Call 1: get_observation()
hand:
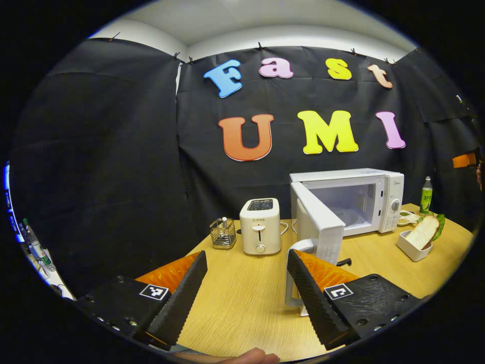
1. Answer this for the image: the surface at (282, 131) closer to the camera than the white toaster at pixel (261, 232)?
no
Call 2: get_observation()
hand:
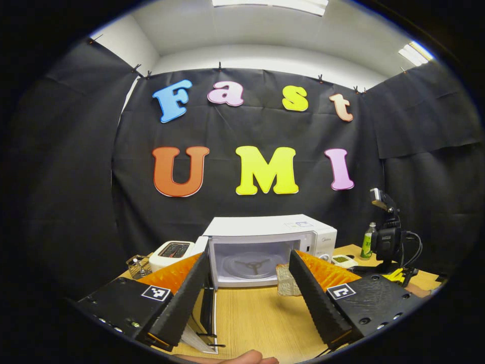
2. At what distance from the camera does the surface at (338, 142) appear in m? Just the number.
0.88
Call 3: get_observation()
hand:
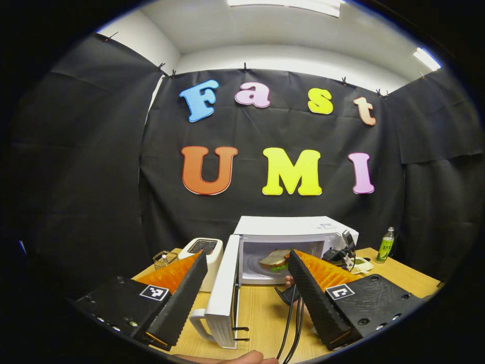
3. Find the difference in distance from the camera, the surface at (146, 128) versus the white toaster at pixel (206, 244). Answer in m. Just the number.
0.32
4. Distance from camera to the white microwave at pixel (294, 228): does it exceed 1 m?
no
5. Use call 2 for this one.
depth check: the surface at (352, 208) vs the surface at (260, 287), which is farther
surface at (352, 208)
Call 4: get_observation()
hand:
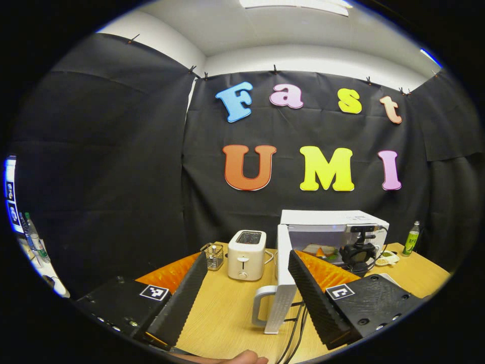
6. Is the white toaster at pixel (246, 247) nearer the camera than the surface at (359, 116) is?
yes
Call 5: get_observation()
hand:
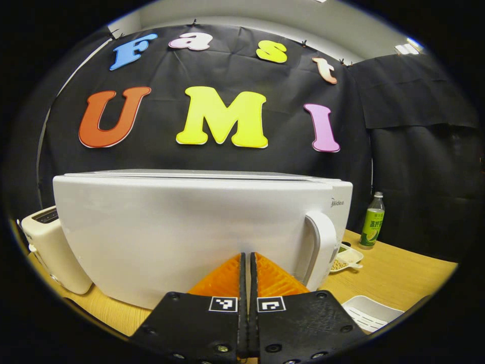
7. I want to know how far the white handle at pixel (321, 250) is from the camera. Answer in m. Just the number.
0.12
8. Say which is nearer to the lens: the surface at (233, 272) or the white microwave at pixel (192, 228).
surface at (233, 272)
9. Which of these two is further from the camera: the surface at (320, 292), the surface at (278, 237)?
surface at (278, 237)
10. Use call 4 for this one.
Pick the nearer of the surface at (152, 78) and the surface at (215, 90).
surface at (152, 78)
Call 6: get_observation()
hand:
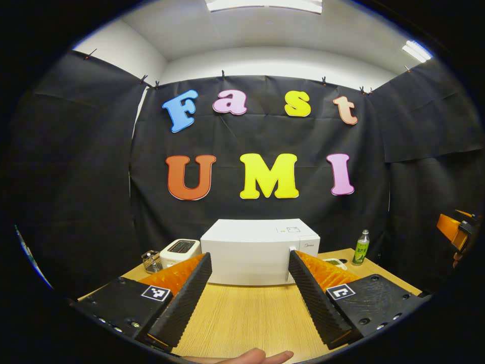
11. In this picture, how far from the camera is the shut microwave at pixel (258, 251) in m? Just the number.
0.47
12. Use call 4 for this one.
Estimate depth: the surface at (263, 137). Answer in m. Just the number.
0.92
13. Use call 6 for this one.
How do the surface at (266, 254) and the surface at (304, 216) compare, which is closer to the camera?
surface at (266, 254)
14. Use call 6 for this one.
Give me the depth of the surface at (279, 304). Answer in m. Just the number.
0.36
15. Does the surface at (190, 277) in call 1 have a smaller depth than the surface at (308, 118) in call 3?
yes
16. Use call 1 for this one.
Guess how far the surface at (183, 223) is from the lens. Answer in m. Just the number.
0.88
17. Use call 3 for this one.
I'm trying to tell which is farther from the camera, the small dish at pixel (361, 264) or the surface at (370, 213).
surface at (370, 213)
